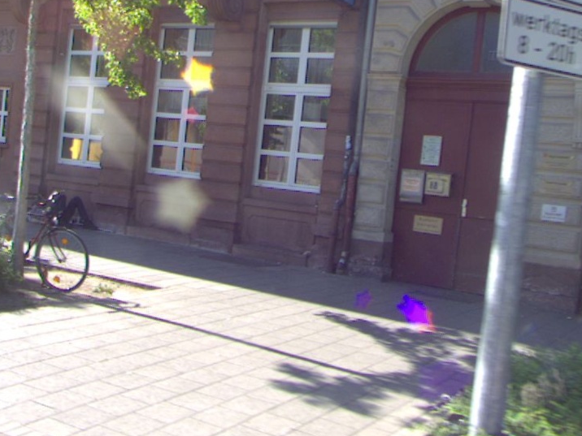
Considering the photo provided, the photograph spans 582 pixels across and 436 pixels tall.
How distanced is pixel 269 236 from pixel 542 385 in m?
8.10

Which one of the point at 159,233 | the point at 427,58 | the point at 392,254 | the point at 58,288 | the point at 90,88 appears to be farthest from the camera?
the point at 90,88

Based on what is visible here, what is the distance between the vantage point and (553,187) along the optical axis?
1050cm

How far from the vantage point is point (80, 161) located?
15.4 m

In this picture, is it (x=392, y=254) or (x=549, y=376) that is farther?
(x=392, y=254)

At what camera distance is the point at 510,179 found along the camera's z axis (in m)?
11.2

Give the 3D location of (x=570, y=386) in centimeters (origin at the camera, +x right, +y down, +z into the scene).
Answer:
(180, 105, 523)

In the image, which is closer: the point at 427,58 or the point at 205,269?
the point at 205,269

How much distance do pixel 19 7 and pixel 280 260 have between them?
7071 mm

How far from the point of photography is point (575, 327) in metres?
9.35

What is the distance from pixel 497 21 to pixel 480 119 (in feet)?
26.1

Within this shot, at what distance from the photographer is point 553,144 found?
10.6 meters

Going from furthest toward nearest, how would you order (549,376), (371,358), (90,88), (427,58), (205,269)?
(90,88) > (427,58) > (205,269) > (371,358) > (549,376)

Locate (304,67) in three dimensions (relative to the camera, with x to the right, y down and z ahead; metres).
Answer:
(0.22, -2.34, 12.92)

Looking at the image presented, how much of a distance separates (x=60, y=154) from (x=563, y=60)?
43.2ft

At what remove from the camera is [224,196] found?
43.4 ft

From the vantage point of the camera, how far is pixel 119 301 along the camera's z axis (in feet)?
27.5

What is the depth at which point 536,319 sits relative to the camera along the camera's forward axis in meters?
9.73

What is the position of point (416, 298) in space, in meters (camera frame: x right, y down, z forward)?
(1.63, 1.01, 10.48)

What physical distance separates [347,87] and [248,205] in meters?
2.50

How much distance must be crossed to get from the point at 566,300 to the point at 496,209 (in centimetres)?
156

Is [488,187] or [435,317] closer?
[435,317]

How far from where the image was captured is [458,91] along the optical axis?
11.5 metres
